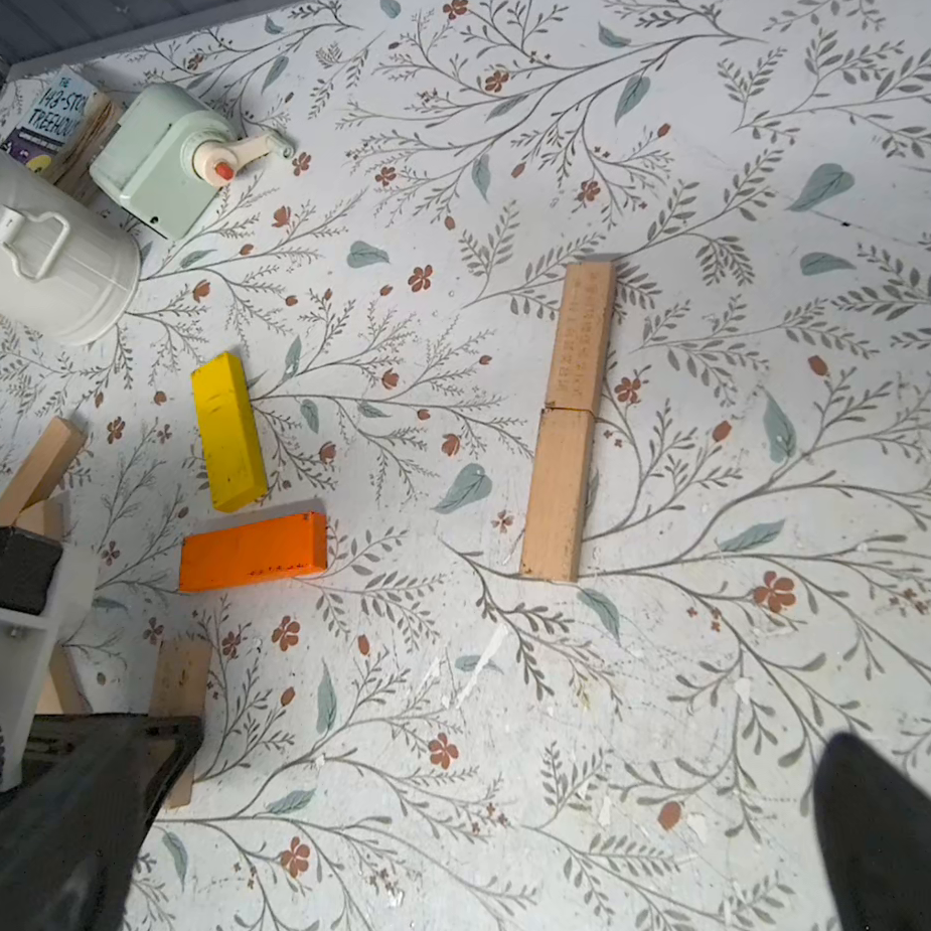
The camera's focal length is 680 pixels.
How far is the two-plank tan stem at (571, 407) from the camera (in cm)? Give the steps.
Actual size ≈ 15.3 cm
Opposite edges: (546, 581), (593, 259)
Size in pixels = √((593 - 546)² + (581 - 259)²) = 325 px
Depth = focal length · actual size / size in pixels = 680 · 15.3 / 325 = 32.0 cm
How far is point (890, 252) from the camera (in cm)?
31.3
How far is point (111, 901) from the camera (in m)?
0.089
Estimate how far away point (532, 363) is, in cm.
36.4
